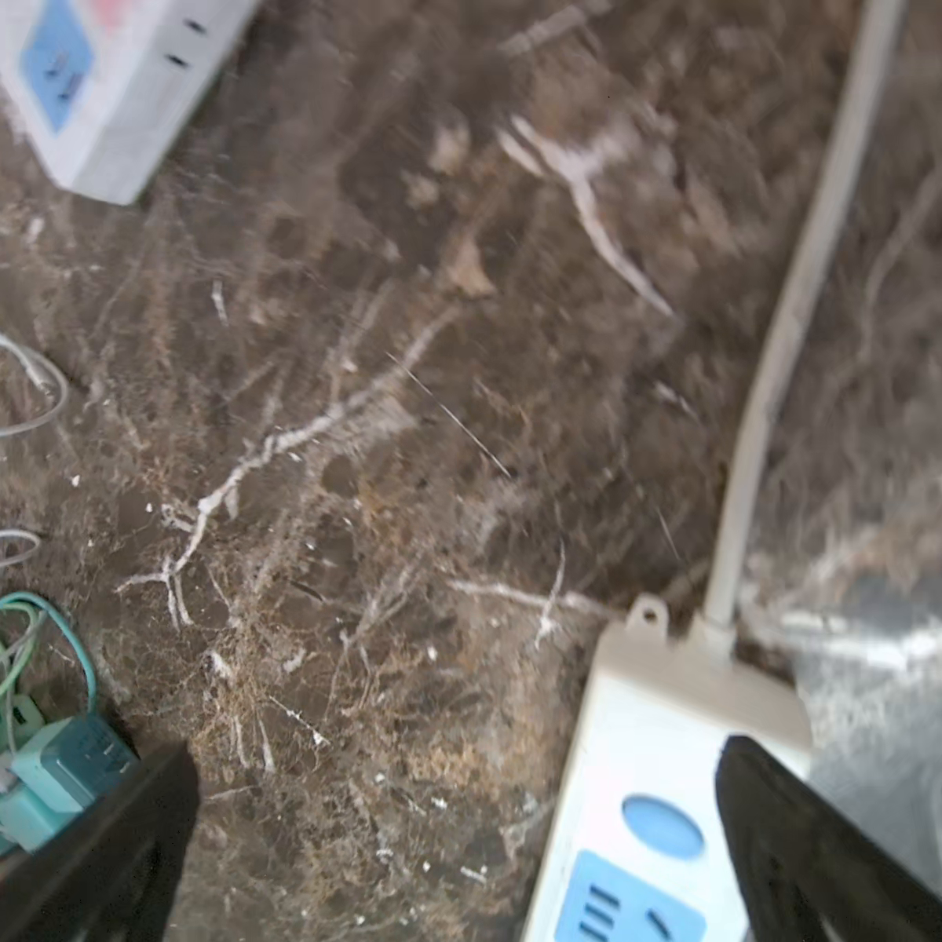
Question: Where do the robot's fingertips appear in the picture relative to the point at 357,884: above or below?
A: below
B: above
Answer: B

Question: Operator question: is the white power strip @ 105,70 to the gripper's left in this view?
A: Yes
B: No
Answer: A

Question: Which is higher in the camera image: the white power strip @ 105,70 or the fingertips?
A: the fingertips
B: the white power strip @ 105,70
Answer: B

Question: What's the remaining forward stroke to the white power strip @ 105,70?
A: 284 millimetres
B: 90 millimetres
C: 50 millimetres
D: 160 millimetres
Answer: D

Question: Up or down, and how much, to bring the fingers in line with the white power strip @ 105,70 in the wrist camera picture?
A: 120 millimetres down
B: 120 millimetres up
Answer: B

